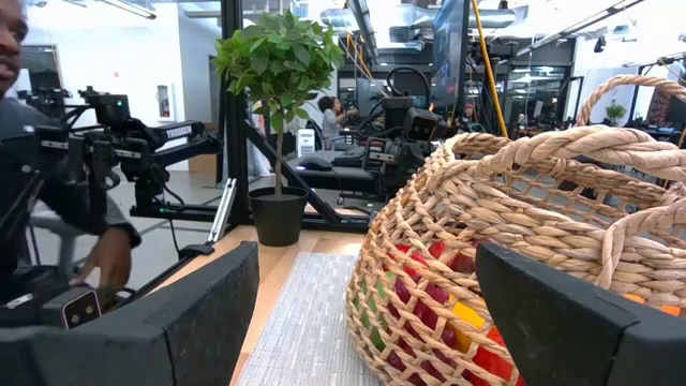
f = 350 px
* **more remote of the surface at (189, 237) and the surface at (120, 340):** the surface at (189, 237)
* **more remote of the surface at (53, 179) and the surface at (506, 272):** the surface at (53, 179)
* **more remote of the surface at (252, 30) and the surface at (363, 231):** the surface at (363, 231)
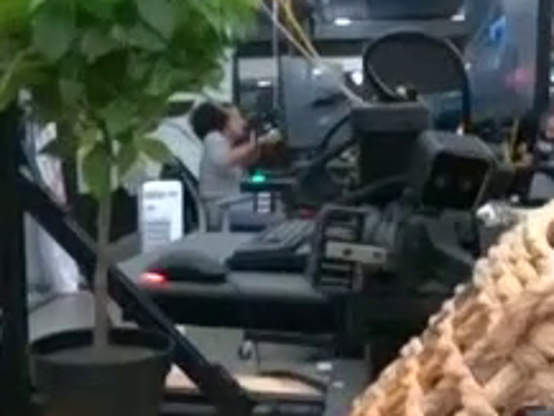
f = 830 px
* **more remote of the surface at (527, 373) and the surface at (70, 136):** the surface at (70, 136)
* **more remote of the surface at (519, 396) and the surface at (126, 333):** the surface at (126, 333)
